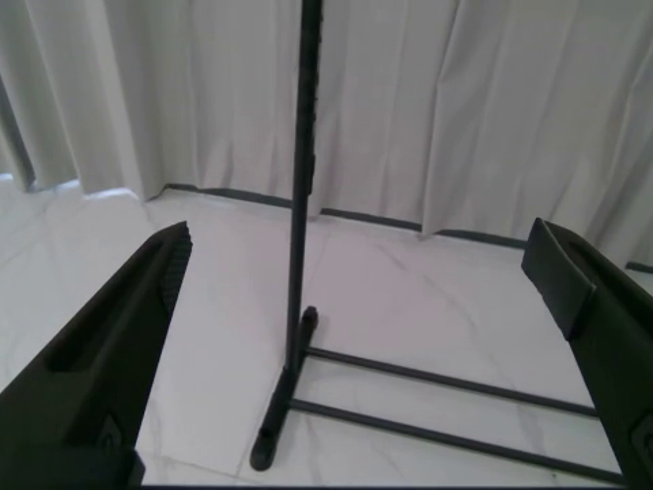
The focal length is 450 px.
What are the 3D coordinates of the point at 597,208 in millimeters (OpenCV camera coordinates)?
(787, -104, 1284)

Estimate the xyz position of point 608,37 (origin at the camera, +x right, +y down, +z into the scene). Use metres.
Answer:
(0.716, -0.527, 1.122)

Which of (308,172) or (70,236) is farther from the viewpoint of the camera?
(70,236)

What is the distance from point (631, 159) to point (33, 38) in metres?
1.688

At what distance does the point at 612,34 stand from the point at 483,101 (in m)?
0.336

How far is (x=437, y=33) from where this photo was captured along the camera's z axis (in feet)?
3.886

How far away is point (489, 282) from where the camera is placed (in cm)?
128.1

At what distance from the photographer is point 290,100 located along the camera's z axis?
4.186 ft

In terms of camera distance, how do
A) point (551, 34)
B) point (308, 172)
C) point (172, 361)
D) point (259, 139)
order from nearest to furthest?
1. point (308, 172)
2. point (172, 361)
3. point (551, 34)
4. point (259, 139)

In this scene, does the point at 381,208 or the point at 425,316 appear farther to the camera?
the point at 381,208

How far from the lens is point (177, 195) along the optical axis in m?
1.524

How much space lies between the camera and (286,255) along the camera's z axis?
1306mm

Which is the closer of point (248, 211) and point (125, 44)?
point (125, 44)

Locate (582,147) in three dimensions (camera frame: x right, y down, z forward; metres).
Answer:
(0.731, -0.277, 1.264)

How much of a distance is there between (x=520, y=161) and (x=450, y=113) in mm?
264

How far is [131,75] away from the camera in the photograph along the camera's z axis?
127.6 cm

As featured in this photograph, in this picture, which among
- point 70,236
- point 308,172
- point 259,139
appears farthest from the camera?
point 259,139

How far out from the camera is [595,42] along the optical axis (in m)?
1.135

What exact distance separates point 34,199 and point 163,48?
64.6cm

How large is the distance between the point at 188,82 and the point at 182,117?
0.388 feet

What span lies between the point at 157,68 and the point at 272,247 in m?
0.649

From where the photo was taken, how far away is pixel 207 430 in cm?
83.4

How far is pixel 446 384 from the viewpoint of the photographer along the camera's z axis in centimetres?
96.4
